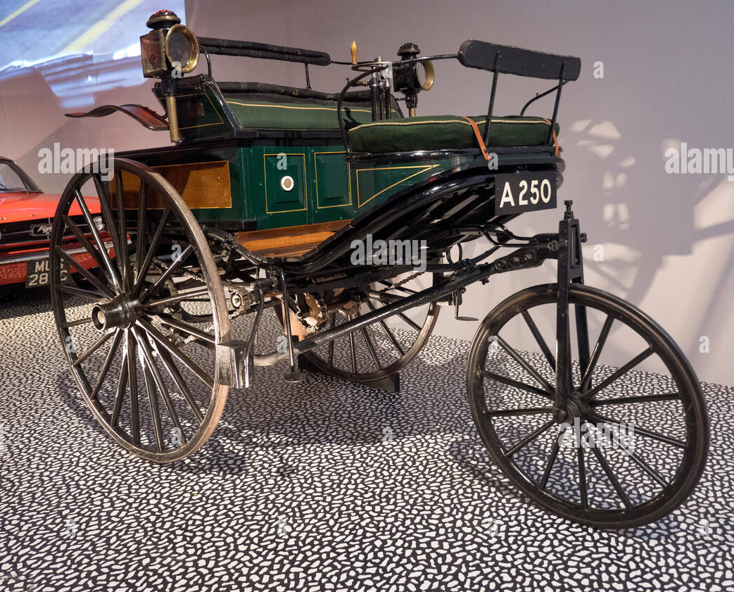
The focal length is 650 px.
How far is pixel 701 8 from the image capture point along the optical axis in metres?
2.54

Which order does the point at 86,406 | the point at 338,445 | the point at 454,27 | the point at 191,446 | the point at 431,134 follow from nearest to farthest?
the point at 431,134 < the point at 191,446 < the point at 338,445 < the point at 86,406 < the point at 454,27

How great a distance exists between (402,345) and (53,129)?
189 inches

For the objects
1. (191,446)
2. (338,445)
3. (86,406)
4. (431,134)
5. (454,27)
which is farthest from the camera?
(454,27)

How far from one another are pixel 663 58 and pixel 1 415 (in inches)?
122

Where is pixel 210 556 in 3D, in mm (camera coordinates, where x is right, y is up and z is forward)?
(-401, -669, 1703)

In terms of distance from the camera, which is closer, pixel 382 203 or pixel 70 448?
pixel 382 203

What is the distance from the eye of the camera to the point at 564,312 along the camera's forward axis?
5.55ft

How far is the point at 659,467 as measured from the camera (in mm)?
2043

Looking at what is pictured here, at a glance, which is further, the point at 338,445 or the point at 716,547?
the point at 338,445

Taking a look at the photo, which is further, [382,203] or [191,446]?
[191,446]

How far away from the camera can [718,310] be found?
8.81 feet

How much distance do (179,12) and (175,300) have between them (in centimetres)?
385

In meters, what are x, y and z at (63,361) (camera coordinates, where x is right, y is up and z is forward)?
(-1.55, -0.33, 3.40)

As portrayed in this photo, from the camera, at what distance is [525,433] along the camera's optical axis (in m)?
2.28

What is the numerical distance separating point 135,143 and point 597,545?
4990 mm

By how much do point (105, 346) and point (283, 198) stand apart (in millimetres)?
1993

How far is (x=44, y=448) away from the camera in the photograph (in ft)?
7.83

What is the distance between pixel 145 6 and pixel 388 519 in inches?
202

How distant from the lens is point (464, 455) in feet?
7.25

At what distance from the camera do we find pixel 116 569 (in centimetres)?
167

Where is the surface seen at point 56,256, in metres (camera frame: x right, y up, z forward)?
(-1.18, 0.15, 2.52)

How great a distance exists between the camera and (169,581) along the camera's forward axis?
5.30ft
